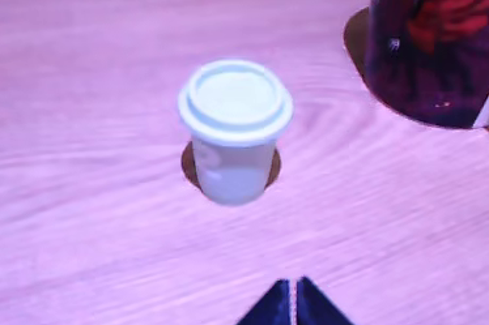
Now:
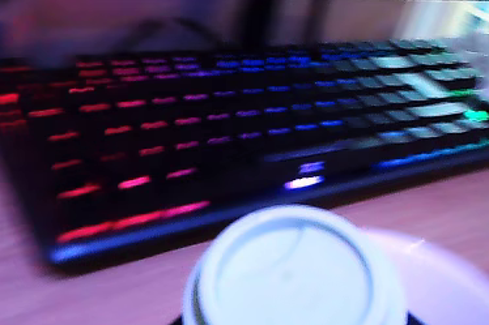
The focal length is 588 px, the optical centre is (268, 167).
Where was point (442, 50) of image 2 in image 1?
out of view
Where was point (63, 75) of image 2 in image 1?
out of view
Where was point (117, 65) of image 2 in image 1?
out of view
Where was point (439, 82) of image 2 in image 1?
out of view
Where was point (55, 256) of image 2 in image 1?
out of view
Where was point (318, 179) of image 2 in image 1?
out of view
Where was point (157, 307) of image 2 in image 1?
out of view
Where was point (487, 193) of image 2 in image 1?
out of view
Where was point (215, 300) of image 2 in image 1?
moved
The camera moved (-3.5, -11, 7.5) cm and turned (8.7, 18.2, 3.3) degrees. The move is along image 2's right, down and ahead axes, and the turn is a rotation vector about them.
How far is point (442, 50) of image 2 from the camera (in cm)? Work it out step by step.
Match in image 1: out of view, so can't triangulate
Depth by eye ≈ 48.5 cm
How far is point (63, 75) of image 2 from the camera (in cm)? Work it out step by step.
Match in image 1: out of view, so can't triangulate
Depth by eye ≈ 31.4 cm
